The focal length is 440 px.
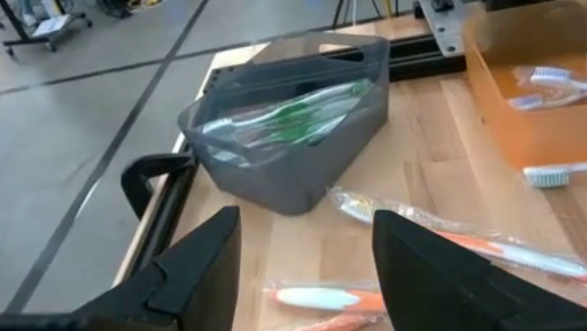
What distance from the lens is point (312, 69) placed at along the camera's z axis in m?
0.509

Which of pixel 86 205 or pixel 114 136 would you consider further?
pixel 114 136

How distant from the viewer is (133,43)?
10.860 feet

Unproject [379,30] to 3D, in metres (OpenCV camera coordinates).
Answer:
(0.125, -0.197, 0.632)

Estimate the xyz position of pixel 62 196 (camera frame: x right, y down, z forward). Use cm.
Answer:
(-109.2, 14.5, 198.5)

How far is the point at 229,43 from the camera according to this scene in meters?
2.900

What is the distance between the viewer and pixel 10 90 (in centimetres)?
313.9

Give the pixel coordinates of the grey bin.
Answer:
(296, 134)

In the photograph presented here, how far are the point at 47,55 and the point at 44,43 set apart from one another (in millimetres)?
264

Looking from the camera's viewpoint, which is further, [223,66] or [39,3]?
[39,3]

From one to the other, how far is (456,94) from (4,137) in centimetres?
289.2

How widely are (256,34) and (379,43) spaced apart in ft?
8.609

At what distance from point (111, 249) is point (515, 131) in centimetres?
159.0

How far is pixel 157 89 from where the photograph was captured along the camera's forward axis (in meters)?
2.628

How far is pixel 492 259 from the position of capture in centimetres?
31.1

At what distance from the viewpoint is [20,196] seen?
2059 mm

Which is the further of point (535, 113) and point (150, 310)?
point (535, 113)

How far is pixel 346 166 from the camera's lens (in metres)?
0.421
